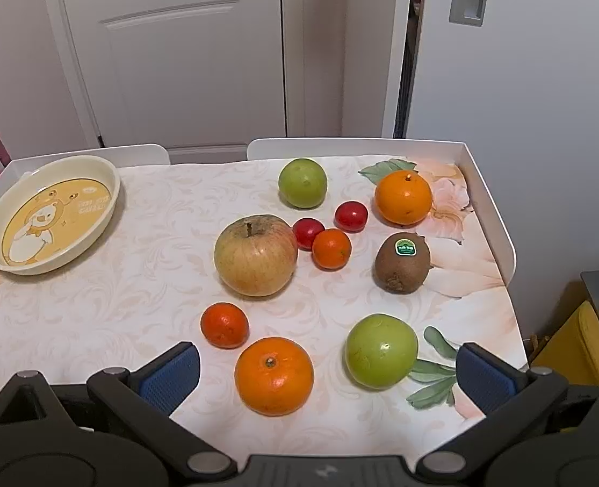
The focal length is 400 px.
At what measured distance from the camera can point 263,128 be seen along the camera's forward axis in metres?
1.433

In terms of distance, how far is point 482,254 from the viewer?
383 mm

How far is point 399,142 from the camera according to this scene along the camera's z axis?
46.5 centimetres

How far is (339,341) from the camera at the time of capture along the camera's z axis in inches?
12.83

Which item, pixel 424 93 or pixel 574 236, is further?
pixel 574 236

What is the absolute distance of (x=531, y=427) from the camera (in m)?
0.060

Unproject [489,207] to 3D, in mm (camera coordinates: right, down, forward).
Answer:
(200, -39, 391)

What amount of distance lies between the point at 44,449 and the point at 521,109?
62.6 cm

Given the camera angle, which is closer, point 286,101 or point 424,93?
point 424,93

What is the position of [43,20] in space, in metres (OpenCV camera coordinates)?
(-0.885, -0.757, 1.002)

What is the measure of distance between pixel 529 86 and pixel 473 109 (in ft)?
0.307

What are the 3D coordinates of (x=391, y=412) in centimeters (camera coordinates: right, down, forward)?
(6.9, 12.9, 28.1)

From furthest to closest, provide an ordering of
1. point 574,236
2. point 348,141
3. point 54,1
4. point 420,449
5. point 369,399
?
point 54,1, point 574,236, point 348,141, point 369,399, point 420,449

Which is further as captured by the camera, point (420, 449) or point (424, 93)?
point (424, 93)

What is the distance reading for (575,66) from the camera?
43.6cm

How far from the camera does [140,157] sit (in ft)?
1.600

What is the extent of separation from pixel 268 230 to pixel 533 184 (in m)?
0.513

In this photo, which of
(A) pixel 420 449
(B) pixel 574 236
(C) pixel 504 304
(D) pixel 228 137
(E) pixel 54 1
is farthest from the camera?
(D) pixel 228 137

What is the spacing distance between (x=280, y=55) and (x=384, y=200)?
1008mm

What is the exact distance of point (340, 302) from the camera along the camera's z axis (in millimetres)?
352

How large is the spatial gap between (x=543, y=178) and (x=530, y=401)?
0.662 m

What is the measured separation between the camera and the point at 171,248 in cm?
40.5

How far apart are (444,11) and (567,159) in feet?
1.138
